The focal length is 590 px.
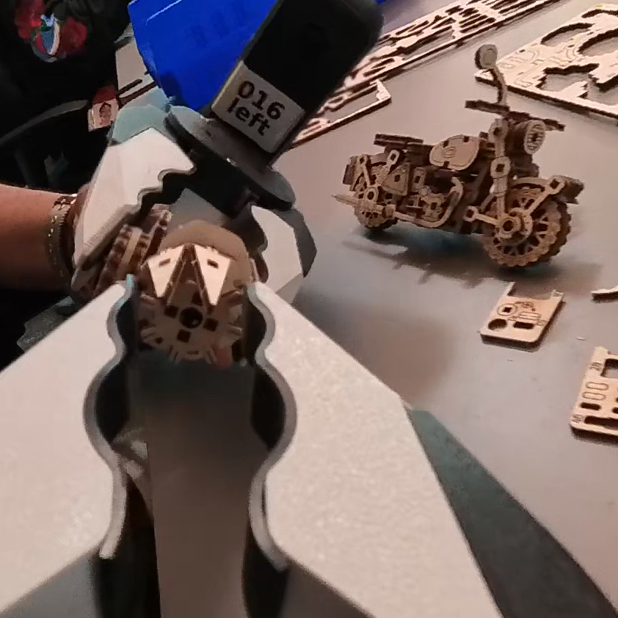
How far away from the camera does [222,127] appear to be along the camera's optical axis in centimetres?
29.8

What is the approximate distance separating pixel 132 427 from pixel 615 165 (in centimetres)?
26.7

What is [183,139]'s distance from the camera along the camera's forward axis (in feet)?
0.84

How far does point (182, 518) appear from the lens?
0.24m

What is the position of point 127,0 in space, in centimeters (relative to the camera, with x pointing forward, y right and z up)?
(104.3, -33.7, 55.4)

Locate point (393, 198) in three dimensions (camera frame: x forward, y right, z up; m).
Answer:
(0.328, 0.039, 0.057)

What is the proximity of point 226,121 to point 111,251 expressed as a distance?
158mm

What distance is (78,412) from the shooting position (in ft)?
0.28

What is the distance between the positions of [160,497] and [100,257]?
126mm

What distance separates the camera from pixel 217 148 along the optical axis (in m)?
0.26

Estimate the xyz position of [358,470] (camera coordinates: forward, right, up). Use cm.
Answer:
(8.4, 0.6, -2.3)

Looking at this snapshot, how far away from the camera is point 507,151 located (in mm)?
278

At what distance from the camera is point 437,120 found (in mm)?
421

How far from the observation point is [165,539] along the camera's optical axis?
0.754 feet

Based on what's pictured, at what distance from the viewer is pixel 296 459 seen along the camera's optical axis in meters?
0.08
